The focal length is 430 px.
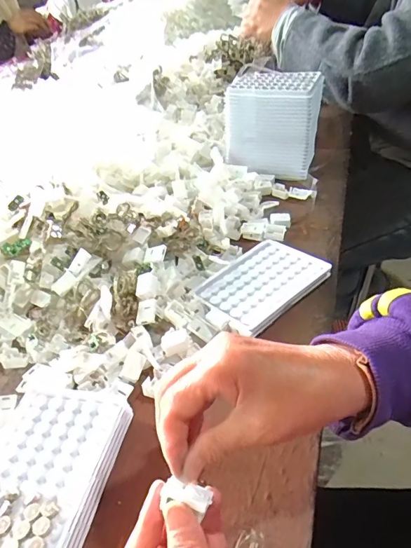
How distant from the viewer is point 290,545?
281mm

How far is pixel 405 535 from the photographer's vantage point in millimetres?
489

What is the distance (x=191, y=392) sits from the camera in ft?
0.77

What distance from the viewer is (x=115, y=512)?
31.1 centimetres

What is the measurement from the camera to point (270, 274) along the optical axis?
0.47m

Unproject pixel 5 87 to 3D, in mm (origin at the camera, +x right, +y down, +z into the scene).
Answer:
(-625, -586, 1342)

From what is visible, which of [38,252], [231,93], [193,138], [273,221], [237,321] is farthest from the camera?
[193,138]

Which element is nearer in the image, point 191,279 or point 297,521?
point 297,521

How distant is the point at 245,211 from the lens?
577mm

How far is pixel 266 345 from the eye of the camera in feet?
0.83

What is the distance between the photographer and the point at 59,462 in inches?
12.62

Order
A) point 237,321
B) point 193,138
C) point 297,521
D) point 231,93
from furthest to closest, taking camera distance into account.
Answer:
point 193,138 > point 231,93 > point 237,321 > point 297,521

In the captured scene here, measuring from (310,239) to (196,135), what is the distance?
0.33 meters

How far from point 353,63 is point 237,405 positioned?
62.9 centimetres

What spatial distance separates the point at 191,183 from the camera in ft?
2.12

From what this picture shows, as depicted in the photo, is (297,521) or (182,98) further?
(182,98)

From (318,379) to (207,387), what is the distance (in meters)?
0.06

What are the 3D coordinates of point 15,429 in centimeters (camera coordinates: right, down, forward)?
(-15.6, 12.7, 35.0)

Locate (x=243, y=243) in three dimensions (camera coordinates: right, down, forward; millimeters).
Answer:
(48, -39, 549)

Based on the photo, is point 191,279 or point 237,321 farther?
point 191,279

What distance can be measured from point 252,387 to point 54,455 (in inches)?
7.24

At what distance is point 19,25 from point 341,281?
181.4cm

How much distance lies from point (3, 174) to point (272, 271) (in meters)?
0.70
